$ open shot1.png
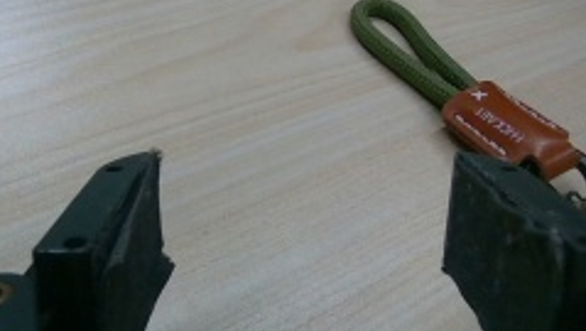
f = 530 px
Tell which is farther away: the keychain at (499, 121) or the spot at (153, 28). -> The spot at (153, 28).
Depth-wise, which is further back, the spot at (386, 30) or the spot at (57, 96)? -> The spot at (386, 30).
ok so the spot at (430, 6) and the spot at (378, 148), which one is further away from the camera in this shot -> The spot at (430, 6).
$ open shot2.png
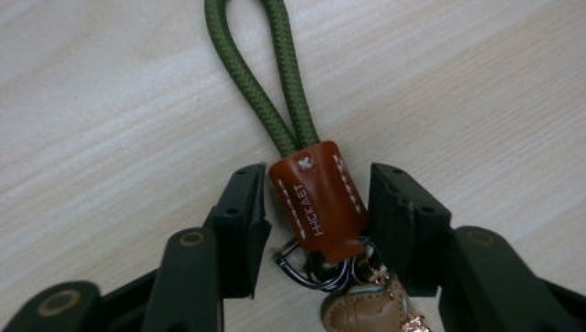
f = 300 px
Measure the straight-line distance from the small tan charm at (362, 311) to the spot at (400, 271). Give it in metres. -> 0.051 metres.
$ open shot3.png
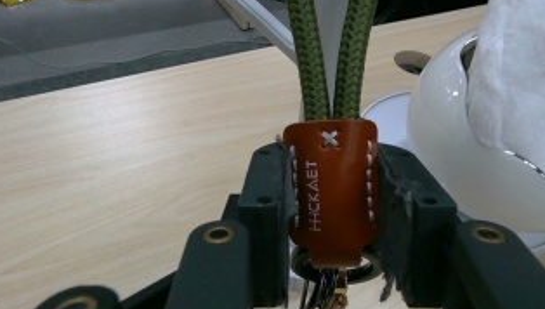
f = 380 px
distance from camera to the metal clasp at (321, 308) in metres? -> 0.096 metres.
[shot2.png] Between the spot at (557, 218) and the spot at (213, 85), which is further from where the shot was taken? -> The spot at (557, 218).
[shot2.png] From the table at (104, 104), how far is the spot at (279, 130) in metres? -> 0.062 metres.
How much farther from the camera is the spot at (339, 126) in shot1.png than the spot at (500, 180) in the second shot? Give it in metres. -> 0.053 metres.
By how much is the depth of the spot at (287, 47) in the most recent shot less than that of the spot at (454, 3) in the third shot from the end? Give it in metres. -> 0.114 metres.
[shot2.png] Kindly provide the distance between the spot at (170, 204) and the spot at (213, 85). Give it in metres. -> 0.046 metres.
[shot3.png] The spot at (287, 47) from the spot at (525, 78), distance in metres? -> 0.125 metres.
